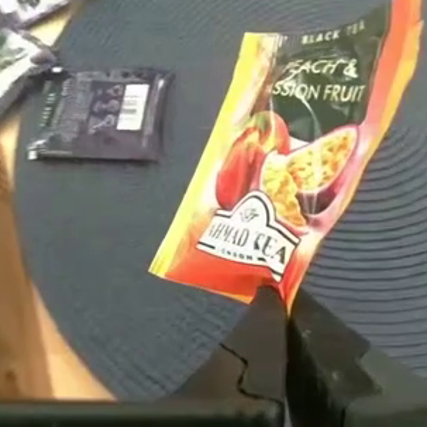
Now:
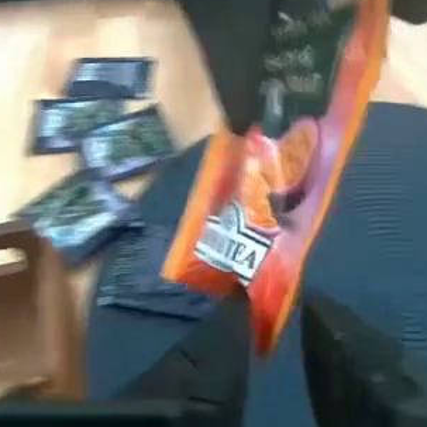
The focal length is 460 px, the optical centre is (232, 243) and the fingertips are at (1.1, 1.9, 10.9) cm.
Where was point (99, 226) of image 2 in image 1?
[18, 76]
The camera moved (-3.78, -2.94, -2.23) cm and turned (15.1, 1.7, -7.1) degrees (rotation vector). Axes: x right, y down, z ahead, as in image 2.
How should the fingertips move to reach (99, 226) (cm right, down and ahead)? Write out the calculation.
In image 1: (18, 76)
Lens distortion: small
Without the rotation = (18, 76) rotated by (-15.1, -1.7, 7.1) degrees = (29, 178)
Disparity in x = 29 − 99 = -70 px
Pixels from centre = 29 − 232 = -203 px
Depth = (focal length × move right − pixels from centre × move ahead) ÷ disparity = (460 × (-3.78) − (-203) × (-2.23)) ÷ (-70) = (-1738.8 − 452.69) ÷ (-70) = -2191.49 ÷ (-70) = 31.3 cm
Right of the camera = (x − centre x) × depth ÷ focal length = (99 − 232) × 31.3 ÷ 460 = -9.0 cm
Down from the camera = (y − centre y) × depth ÷ focal length = (226 − 243) × 31.3 ÷ 460 = -1.2 cm
From the fingertips = (right, down, depth) − fingertips = (-9.0, -1.2, 31.3) − (1.1, 1.9, 10.9) = (-10.1, -3.1, 20.4) cm
Would closing now pinch that exact spot? no
